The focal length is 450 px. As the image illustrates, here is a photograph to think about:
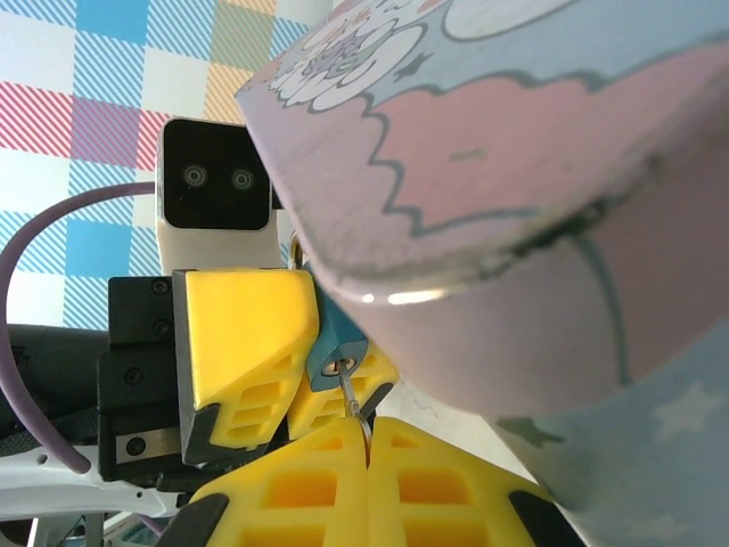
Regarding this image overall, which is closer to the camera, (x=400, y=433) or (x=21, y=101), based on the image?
(x=400, y=433)

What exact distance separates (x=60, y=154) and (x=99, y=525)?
529 mm

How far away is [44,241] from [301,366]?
2.353 feet

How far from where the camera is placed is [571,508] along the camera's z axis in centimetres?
7.0

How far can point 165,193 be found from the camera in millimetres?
167

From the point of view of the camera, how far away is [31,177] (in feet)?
2.079

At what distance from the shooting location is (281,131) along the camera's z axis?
0.089m

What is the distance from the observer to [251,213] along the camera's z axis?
0.182m

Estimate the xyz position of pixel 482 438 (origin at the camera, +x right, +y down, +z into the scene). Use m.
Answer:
(0.064, 0.085, 0.233)

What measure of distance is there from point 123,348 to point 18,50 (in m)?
0.672

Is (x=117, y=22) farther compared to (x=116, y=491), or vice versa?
(x=117, y=22)

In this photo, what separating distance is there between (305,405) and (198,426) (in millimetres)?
28

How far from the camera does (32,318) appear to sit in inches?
26.48

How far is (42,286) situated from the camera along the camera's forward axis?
0.668m

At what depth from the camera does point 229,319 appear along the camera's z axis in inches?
3.98

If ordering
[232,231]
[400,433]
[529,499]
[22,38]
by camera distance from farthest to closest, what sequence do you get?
1. [22,38]
2. [232,231]
3. [400,433]
4. [529,499]

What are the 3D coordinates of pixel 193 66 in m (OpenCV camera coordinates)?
(-0.250, -0.314, 0.669)
